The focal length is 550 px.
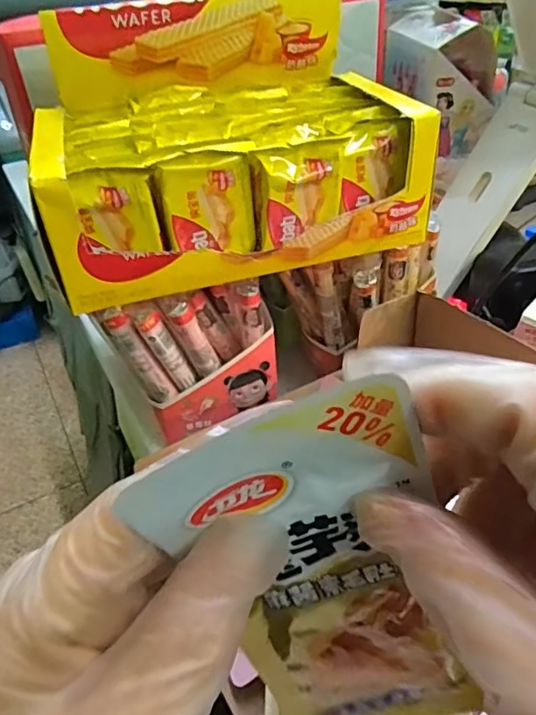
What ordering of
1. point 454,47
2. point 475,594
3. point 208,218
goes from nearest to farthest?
point 475,594
point 208,218
point 454,47

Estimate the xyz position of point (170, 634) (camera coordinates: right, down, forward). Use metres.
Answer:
(-0.023, 0.064, 0.130)

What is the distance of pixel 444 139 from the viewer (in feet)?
1.906

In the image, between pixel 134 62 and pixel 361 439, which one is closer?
pixel 361 439

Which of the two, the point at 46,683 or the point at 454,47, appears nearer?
the point at 46,683

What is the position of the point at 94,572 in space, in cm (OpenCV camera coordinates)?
(-3.9, 4.8, 12.5)

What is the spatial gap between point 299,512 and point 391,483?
0.024 metres

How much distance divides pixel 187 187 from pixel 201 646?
0.898 ft

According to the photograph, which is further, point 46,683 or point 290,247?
point 290,247

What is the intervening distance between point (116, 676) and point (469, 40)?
0.618 metres

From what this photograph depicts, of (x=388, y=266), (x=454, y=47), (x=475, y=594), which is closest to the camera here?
(x=475, y=594)

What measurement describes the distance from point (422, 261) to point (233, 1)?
0.837ft

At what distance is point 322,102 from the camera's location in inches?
16.84

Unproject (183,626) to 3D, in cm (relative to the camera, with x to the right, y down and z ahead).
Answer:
(-2.0, 6.2, 13.1)

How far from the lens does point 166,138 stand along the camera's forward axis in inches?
14.44

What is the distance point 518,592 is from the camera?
0.365 feet

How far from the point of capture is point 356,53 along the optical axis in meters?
0.531

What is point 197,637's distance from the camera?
0.425ft

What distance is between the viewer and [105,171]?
33.0 cm

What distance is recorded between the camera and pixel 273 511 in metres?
0.140

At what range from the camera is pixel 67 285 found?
358mm

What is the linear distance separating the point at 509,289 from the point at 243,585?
0.442m

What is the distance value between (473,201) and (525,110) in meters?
0.092
